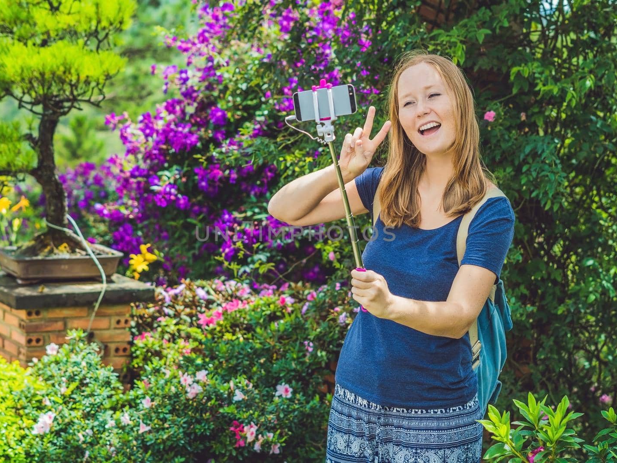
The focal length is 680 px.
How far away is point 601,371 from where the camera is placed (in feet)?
10.1

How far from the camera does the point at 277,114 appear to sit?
3776 millimetres

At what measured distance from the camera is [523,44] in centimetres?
275

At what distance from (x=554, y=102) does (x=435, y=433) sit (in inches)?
66.7

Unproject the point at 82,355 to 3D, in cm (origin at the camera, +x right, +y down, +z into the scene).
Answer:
(-95, 52, 286)

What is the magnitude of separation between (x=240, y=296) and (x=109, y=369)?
886 mm

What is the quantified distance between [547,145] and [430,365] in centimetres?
133

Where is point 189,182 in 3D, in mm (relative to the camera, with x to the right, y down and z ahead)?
(-748, -308, 4274)

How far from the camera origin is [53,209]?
334 cm

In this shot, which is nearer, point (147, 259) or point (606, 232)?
point (606, 232)

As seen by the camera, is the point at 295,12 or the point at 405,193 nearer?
the point at 405,193

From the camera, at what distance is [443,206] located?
1.53 meters

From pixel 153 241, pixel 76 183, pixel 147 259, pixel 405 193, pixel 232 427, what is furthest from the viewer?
pixel 76 183

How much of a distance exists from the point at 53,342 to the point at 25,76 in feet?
4.02

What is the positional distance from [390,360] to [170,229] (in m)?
3.21

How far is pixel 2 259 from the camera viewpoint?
11.3ft

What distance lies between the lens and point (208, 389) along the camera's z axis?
2539 mm

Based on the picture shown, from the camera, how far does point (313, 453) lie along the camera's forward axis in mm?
2532

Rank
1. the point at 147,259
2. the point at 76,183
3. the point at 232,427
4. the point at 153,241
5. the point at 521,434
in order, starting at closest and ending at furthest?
the point at 521,434 → the point at 232,427 → the point at 147,259 → the point at 153,241 → the point at 76,183

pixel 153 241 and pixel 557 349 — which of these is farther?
pixel 153 241

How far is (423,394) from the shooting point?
4.90 ft

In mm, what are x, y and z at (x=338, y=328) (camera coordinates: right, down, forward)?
(126, 409, 2890)

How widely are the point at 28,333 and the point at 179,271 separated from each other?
1359 millimetres
